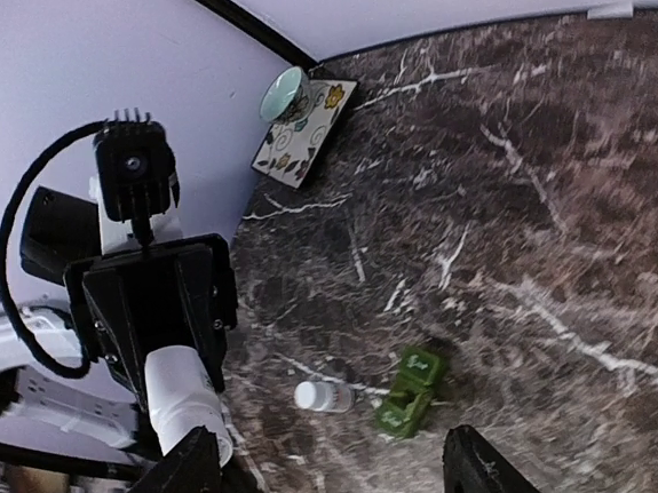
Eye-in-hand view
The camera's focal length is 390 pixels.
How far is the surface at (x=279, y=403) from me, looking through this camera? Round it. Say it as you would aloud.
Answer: fifty centimetres
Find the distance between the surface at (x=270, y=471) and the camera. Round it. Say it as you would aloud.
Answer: forty-six centimetres
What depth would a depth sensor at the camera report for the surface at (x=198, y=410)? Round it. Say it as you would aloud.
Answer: thirteen centimetres
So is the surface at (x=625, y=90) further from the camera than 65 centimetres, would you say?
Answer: no
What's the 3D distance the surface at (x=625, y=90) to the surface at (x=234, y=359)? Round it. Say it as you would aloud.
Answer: sixty-five centimetres
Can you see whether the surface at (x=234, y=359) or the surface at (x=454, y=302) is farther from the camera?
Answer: the surface at (x=234, y=359)
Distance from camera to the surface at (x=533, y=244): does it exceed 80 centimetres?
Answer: no
